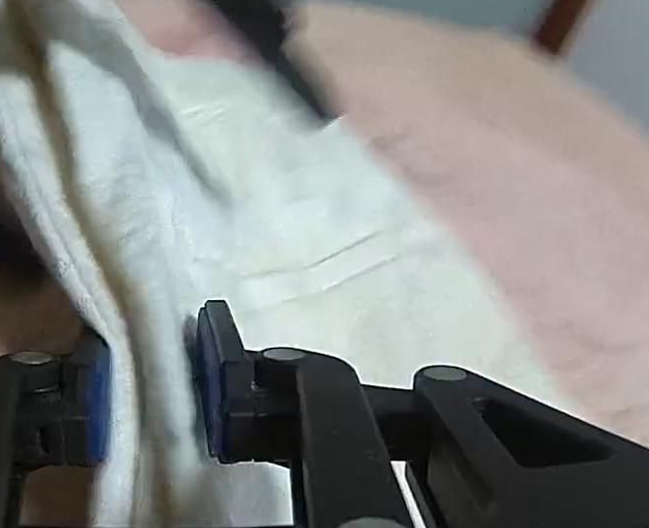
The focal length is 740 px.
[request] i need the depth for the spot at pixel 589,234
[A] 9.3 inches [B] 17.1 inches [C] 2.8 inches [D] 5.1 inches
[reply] [B]
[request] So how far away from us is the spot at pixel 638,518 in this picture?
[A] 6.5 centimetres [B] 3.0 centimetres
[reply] [A]
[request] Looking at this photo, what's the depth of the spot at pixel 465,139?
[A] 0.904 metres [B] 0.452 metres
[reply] [B]
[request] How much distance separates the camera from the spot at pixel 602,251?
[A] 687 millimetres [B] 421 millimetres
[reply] [B]
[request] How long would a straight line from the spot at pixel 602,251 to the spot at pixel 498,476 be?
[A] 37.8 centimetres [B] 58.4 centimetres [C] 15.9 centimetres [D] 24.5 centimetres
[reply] [A]
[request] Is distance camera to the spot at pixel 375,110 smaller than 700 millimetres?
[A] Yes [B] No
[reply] [A]
